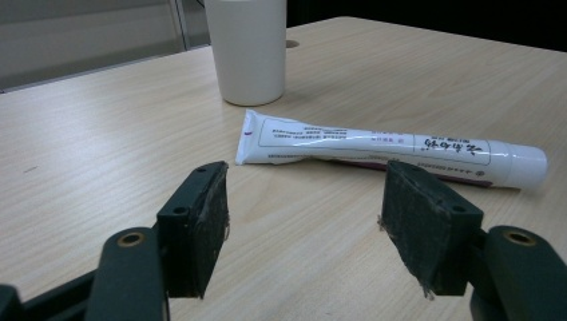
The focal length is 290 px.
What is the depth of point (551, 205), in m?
0.18
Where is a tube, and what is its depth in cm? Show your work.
Location: (387, 146)
Edge pixels: (240, 137), (548, 163)
Apparent size = √((548 - 240)² + (163 - 137)²) = 309 px
Physical size ≈ 19.8 cm
Distance = focal length × physical size / apparent size = 290 × 19.8 / 309 = 18.6 cm
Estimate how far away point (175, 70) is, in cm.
38.7
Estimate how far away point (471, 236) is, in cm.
6.8
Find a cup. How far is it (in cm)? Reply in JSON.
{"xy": [248, 51], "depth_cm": 25.6}
